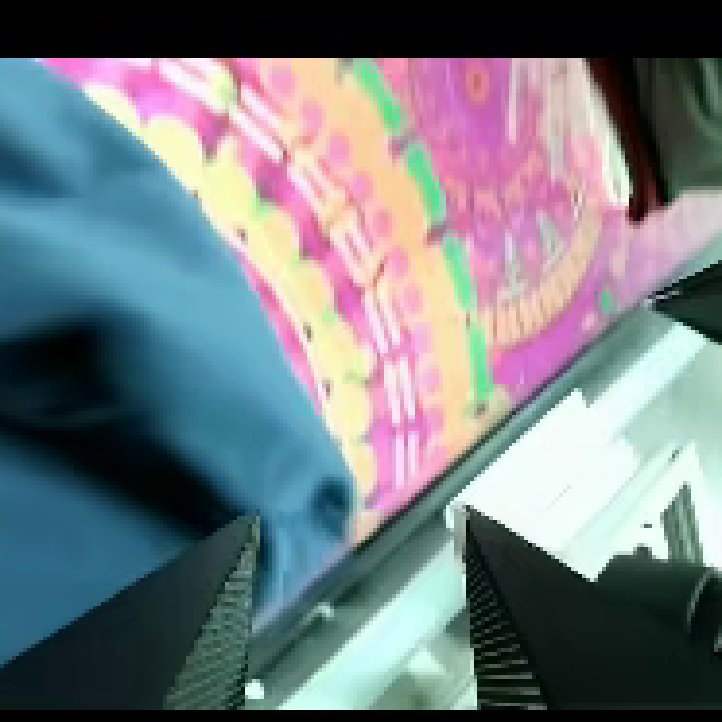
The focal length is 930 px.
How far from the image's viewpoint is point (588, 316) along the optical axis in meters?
0.705

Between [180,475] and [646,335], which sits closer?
[180,475]

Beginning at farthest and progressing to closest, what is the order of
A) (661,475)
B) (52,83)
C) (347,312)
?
1. (661,475)
2. (347,312)
3. (52,83)

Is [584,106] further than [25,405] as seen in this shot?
Yes

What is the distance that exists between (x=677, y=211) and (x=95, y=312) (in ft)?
1.866

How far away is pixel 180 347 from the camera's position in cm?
39.9

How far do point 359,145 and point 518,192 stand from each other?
0.151 metres

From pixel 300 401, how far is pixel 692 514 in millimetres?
465

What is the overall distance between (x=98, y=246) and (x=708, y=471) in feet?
2.072

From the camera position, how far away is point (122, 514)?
1.320 ft

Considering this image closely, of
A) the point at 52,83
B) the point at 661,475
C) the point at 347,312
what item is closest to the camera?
the point at 52,83

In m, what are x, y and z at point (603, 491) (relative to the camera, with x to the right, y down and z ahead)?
(0.182, 0.098, 0.697)

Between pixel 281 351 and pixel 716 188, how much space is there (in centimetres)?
37.8

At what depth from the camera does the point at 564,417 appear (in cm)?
66.9

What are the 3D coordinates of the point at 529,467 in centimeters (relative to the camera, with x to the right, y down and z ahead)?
(11.4, 7.2, 62.7)

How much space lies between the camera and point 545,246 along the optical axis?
65.1 centimetres

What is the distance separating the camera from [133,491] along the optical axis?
0.407 metres

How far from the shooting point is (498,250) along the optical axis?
61.7 cm

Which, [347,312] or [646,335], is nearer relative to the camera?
[347,312]

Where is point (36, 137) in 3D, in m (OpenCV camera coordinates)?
(-0.124, -0.085, 0.359)

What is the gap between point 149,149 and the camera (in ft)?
1.314

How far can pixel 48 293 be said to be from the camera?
360 millimetres

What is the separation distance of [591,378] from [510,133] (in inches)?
8.06
